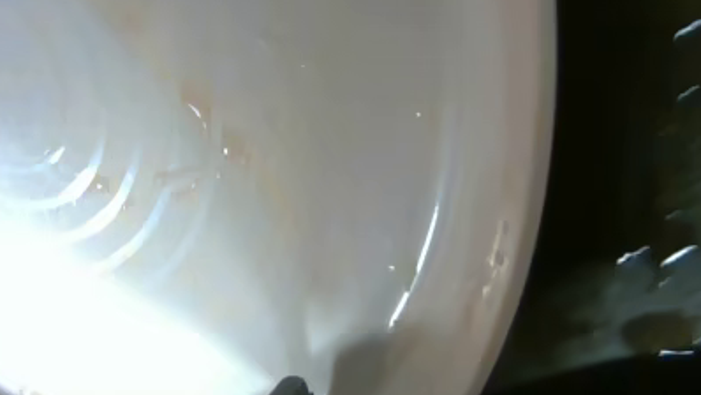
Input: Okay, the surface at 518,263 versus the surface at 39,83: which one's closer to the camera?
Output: surface at 518,263
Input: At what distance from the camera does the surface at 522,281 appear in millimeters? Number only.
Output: 81
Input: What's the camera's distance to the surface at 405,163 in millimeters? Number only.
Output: 85
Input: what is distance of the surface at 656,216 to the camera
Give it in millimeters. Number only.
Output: 74
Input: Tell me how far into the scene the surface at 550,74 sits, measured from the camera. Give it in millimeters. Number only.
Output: 74
